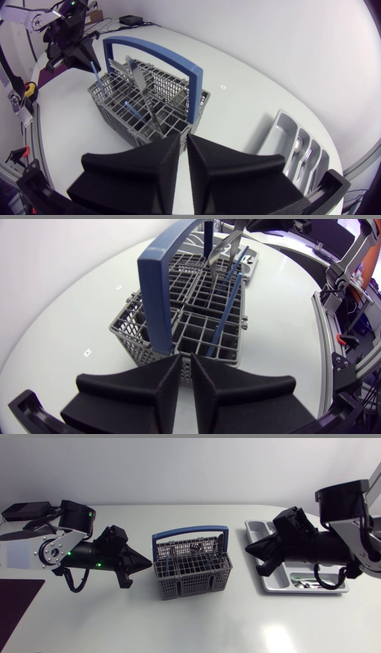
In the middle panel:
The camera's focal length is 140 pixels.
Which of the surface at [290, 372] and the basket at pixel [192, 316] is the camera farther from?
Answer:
The surface at [290, 372]
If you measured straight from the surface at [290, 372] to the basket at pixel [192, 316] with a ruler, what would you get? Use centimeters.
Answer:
Roughly 24.4 centimeters
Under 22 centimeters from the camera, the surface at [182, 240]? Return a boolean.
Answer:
True
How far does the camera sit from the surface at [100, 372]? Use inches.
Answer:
Roughly 9.1 inches
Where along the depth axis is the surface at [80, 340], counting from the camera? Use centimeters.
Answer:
Roughly 27.3 centimeters
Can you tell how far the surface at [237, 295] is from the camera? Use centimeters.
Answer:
Roughly 19.2 centimeters
